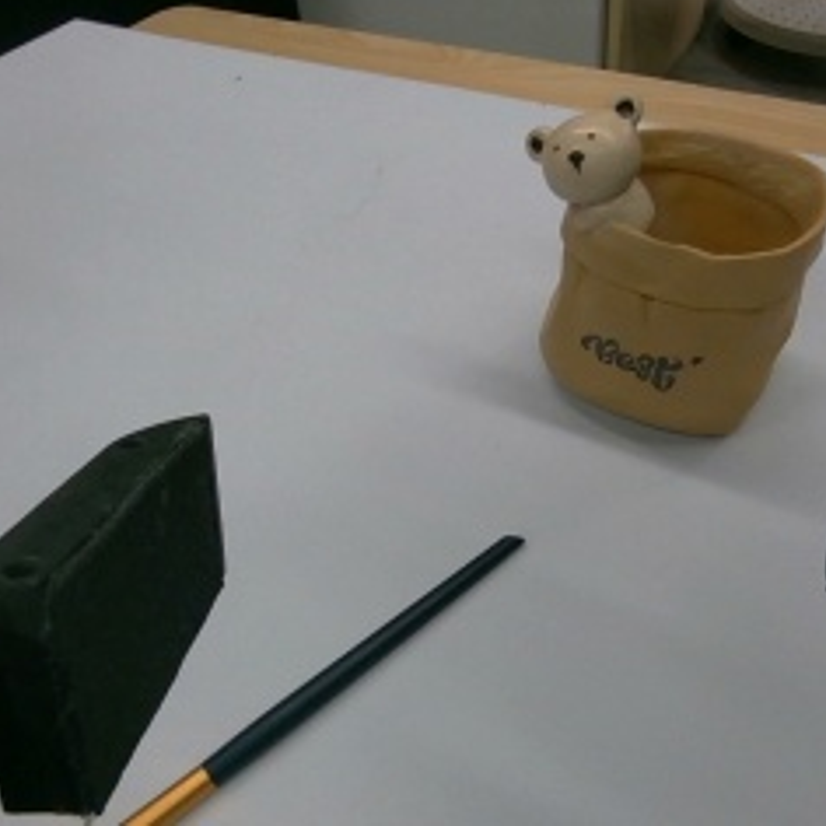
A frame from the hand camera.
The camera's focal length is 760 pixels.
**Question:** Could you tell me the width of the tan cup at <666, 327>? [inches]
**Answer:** 2.8 inches

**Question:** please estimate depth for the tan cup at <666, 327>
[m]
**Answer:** 0.225 metres

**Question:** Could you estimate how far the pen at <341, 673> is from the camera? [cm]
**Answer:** 20.9 centimetres

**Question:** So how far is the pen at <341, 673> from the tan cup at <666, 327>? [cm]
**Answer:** 13.6 centimetres

